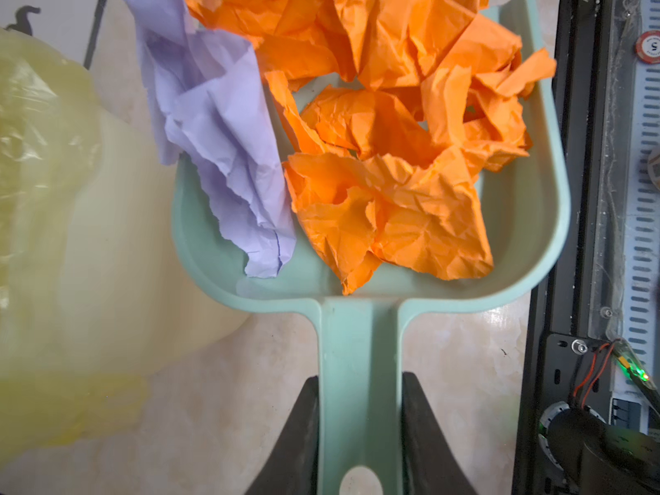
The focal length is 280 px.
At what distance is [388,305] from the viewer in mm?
85

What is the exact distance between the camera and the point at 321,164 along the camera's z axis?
0.327 feet

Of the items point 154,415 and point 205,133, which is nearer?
point 205,133

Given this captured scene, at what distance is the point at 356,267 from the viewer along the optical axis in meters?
0.109

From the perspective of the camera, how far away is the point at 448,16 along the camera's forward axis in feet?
0.303

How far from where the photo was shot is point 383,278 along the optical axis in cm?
11.7

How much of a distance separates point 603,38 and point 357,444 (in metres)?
0.510

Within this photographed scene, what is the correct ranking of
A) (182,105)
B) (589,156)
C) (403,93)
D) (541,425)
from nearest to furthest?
1. (182,105)
2. (403,93)
3. (541,425)
4. (589,156)

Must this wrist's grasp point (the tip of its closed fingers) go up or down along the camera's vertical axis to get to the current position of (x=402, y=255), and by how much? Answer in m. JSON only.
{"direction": "up", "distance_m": 0.044}

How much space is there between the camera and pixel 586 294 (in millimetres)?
304

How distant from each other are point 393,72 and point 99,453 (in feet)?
1.897

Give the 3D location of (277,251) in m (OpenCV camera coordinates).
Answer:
(-0.021, 0.001, 0.117)

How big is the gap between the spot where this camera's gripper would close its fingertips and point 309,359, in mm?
293

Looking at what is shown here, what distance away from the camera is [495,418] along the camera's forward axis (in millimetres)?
321

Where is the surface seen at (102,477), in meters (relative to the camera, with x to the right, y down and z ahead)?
(-0.311, 0.296, 0.426)

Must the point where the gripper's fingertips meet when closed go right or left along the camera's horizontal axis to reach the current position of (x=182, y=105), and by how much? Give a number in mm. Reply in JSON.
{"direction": "left", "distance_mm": 50}

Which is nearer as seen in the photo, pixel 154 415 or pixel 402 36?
pixel 402 36

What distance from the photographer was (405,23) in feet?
0.300

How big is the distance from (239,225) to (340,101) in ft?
0.202

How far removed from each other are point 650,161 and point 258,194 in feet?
1.454

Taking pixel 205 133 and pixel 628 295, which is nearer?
pixel 205 133

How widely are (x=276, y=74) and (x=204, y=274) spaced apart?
7.7 centimetres

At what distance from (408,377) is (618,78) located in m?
0.460

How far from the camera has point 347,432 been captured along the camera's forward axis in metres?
0.078

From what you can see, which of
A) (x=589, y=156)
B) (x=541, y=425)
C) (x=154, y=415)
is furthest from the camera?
(x=154, y=415)

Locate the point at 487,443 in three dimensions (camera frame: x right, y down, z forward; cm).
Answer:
(18.9, 21.8, 32.1)

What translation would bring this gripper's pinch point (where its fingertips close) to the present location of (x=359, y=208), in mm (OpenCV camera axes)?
(3, -61, 4)
